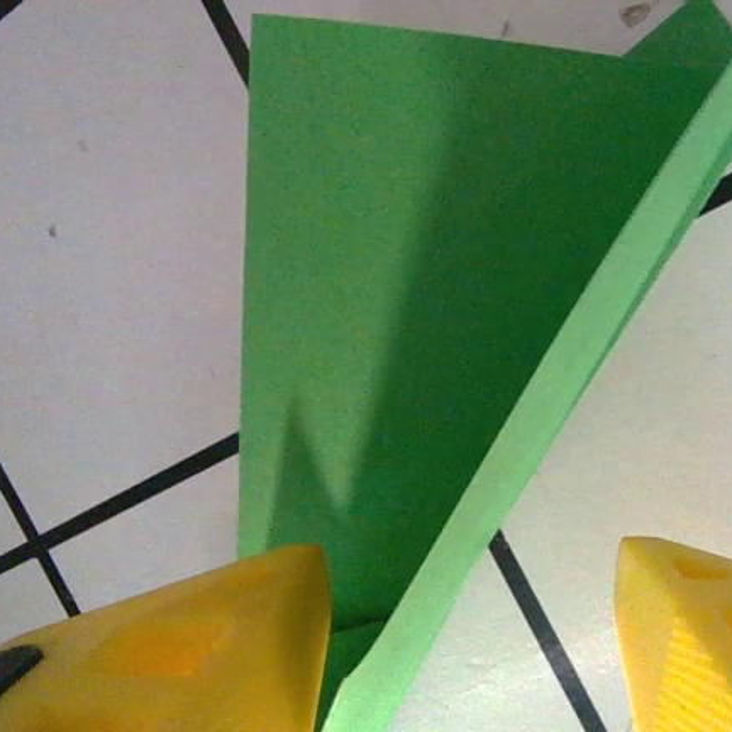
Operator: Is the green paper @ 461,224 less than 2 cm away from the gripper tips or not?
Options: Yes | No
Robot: No
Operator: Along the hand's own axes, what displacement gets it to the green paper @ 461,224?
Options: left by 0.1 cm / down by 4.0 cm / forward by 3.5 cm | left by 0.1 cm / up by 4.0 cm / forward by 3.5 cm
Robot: left by 0.1 cm / up by 4.0 cm / forward by 3.5 cm
